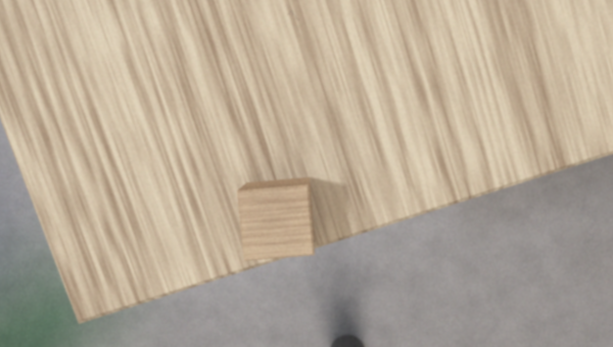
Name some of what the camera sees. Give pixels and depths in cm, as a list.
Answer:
- block (276, 219): 19.9 cm

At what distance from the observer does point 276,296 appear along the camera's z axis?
120.9cm

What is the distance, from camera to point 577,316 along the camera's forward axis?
119.7 cm

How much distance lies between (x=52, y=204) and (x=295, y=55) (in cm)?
13.3

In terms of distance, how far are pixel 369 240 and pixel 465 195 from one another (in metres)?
0.978

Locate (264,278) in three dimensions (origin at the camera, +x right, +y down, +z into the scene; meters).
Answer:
(-0.102, 0.260, 1.205)

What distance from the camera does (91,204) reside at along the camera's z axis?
23.0 centimetres

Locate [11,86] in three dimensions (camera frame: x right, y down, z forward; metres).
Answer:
(-0.136, -0.040, 0.225)

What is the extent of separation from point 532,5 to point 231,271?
184mm

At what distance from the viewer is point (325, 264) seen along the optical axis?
1.197 meters

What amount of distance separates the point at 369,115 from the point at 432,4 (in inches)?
2.23

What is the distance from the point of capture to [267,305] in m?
1.211

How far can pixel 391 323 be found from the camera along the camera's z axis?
3.968ft

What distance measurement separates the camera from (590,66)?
0.716 feet

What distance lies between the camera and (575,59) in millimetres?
218
